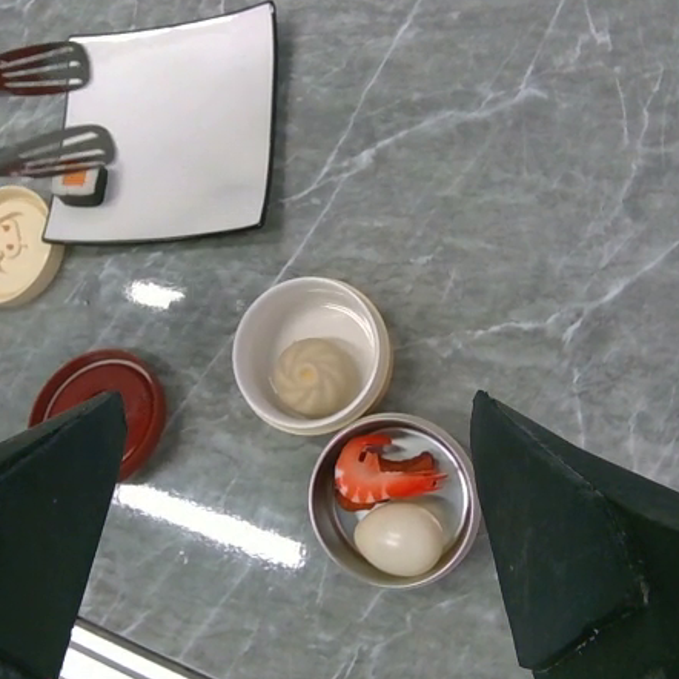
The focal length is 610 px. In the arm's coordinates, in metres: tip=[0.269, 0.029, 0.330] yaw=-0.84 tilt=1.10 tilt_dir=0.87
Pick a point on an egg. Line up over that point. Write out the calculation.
Egg: at (401, 536)
Spot straight below the gripper: (425, 441)
Error right in the picture ≈ -0.014 m
Error up in the picture ≈ -0.062 m
Picture right, in the arm's axes = (cos(yaw), sin(yaw)) = (cos(-0.84), sin(-0.84)) = (0.667, -0.745)
Picture up, in the arm's axes = (-sin(yaw), cos(yaw)) = (0.745, 0.667)
Move = error right × picture right + error up × picture up = -0.014 × (0.667, -0.745) + (-0.062) × (0.745, 0.667) = (-0.056, -0.031) m
New position = tip + move = (0.269, 0.029) + (-0.056, -0.031) = (0.213, -0.002) m
Distance to move = √((-0.056)² + (-0.031)²) = 0.064 m
Already lined up (within 0.02 m)? 0.064 ≥ 0.02, so no
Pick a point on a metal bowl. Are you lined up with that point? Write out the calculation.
Metal bowl: at (415, 435)
Spot straight below the gripper: (425, 441)
Error right in the picture ≈ -0.007 m
Error up in the picture ≈ 0.005 m
Picture right, in the arm's axes = (cos(yaw), sin(yaw)) = (cos(-0.84), sin(-0.84)) = (0.667, -0.745)
Picture up, in the arm's axes = (-sin(yaw), cos(yaw)) = (0.745, 0.667)
Move = error right × picture right + error up × picture up = -0.007 × (0.667, -0.745) + 0.005 × (0.745, 0.667) = (-0.001, 0.009) m
New position = tip + move = (0.269, 0.029) + (-0.001, 0.009) = (0.268, 0.038) m
Distance to move = √((-0.001)² + 0.009²) = 0.009 m
Lined up (within 0.02 m)? 0.009 < 0.02, so yes
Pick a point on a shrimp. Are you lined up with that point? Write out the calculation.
Shrimp: at (367, 478)
Spot straight below the gripper: (425, 441)
Error right in the picture ≈ -0.036 m
Error up in the picture ≈ -0.025 m
Picture right, in the arm's axes = (cos(yaw), sin(yaw)) = (cos(-0.84), sin(-0.84)) = (0.667, -0.745)
Picture up, in the arm's axes = (-sin(yaw), cos(yaw)) = (0.745, 0.667)
Move = error right × picture right + error up × picture up = -0.036 × (0.667, -0.745) + (-0.025) × (0.745, 0.667) = (-0.043, 0.010) m
New position = tip + move = (0.269, 0.029) + (-0.043, 0.010) = (0.226, 0.039) m
Distance to move = √((-0.043)² + 0.010²) = 0.044 m
Lined up (within 0.02 m)? 0.044 ≥ 0.02, so no
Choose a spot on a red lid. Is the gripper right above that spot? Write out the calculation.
Red lid: at (100, 370)
Spot straight below the gripper: (425, 441)
Error right in the picture ≈ -0.274 m
Error up in the picture ≈ 0.062 m
Picture right, in the arm's axes = (cos(yaw), sin(yaw)) = (cos(-0.84), sin(-0.84)) = (0.667, -0.745)
Picture up, in the arm's axes = (-sin(yaw), cos(yaw)) = (0.745, 0.667)
Move = error right × picture right + error up × picture up = -0.274 × (0.667, -0.745) + 0.062 × (0.745, 0.667) = (-0.137, 0.245) m
New position = tip + move = (0.269, 0.029) + (-0.137, 0.245) = (0.132, 0.274) m
Distance to move = √((-0.137)² + 0.245²) = 0.281 m
Lined up (within 0.02 m)? 0.281 ≥ 0.02, so no
